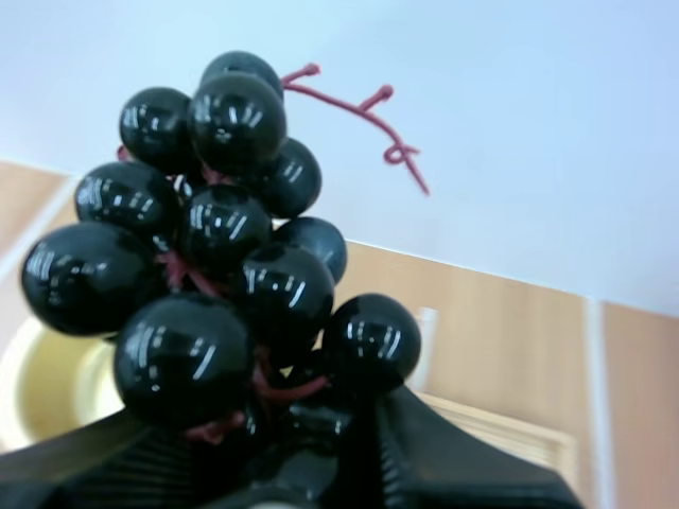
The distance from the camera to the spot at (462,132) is 12.0 inches.
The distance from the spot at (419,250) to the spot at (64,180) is 18.1 inches.
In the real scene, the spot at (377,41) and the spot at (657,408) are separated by 15.7 inches, point to point.
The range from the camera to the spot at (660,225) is 12.3 inches.
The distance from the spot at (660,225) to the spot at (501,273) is 5.7 inches.
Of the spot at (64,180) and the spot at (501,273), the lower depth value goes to the spot at (501,273).
